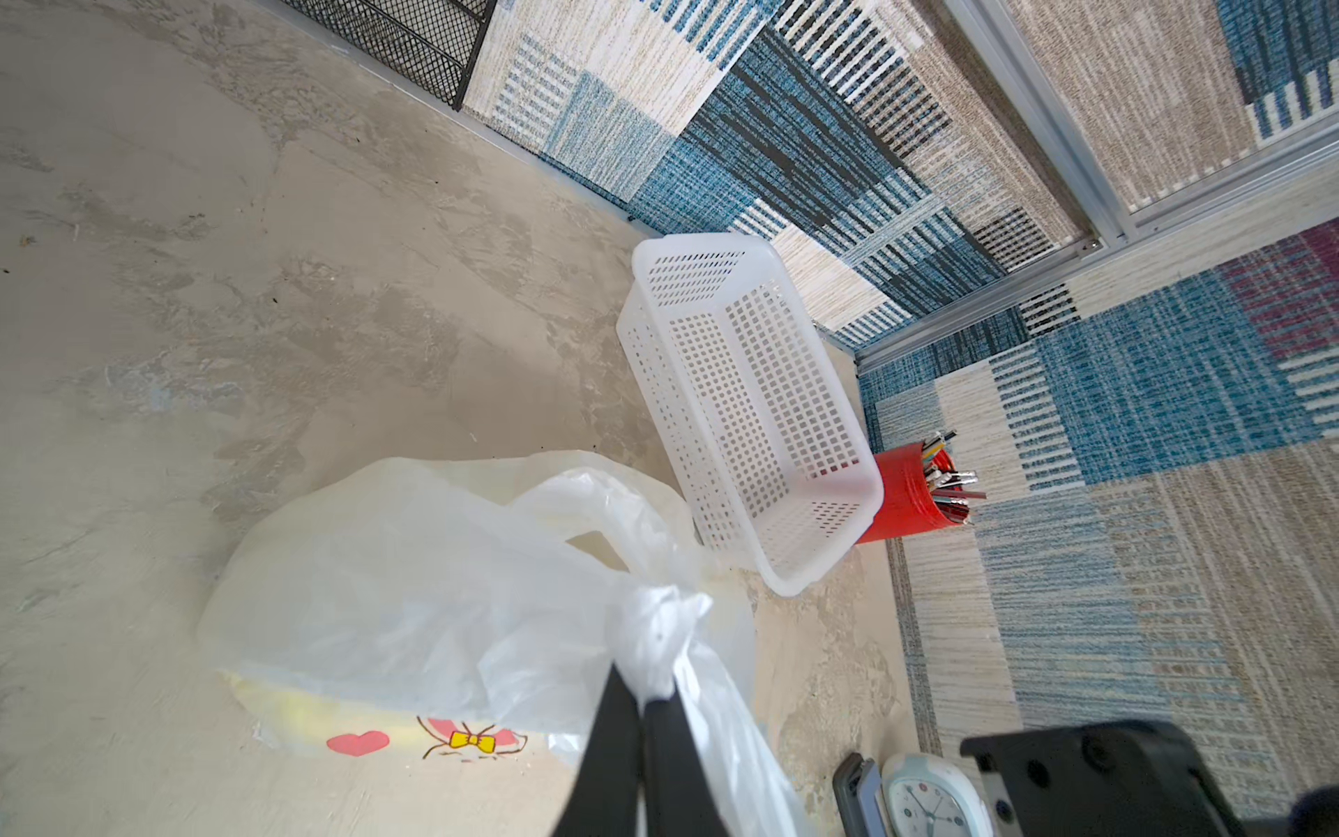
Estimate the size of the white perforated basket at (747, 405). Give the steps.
Real size ~ 35.7 cm
Opposite edges: (678, 235), (820, 576)
Size in the image = sqrt((820 - 678)**2 + (576 - 235)**2) = 369 px
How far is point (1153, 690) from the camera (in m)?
0.531
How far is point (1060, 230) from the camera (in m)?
0.666
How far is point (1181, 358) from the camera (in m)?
0.578
